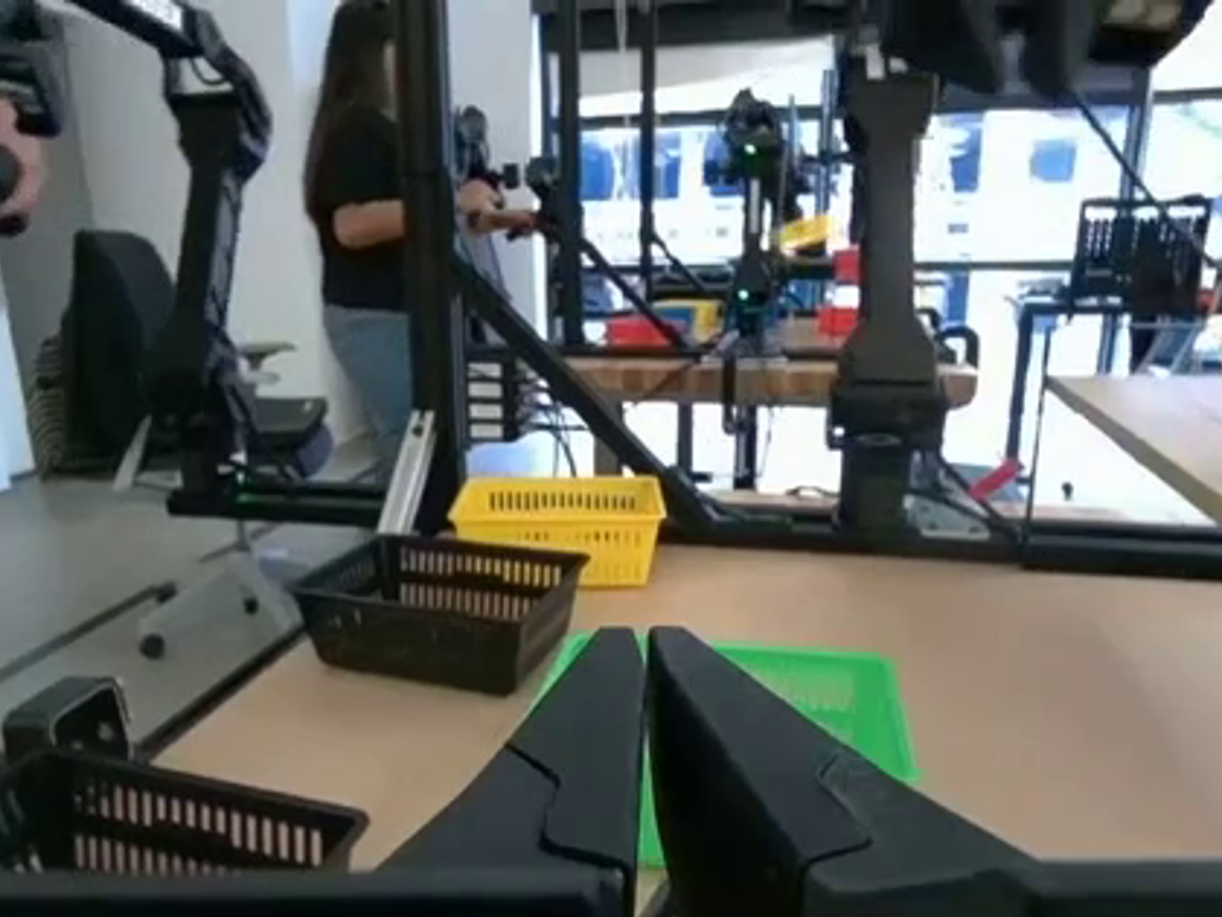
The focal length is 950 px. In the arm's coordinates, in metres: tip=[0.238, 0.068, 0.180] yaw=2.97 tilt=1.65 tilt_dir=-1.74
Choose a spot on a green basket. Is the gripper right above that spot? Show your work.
Green basket: at (839, 685)
Where the gripper would land: below the picture
Gap right in the picture: about 0.112 m
Gap up in the picture: about 0.305 m
Picture right, in the arm's axes = (cos(yaw), sin(yaw)) = (cos(2.97), sin(2.97)) = (-0.985, 0.171)
Picture up, in the arm's axes = (-sin(yaw), cos(yaw)) = (-0.171, -0.985)
Move = gap right * picture right + gap up * picture up = 0.112 * (-0.985, 0.171) + 0.305 * (-0.171, -0.985) = (-0.162, -0.281) m
Goal = tip + move = (0.238, 0.068) + (-0.162, -0.281) = (0.076, -0.213) m
Distance to move = sqrt((-0.162)^2 + (-0.281)^2) = 0.324 m
Lined up (within 0.02 m)? 0.324 >= 0.02, so no
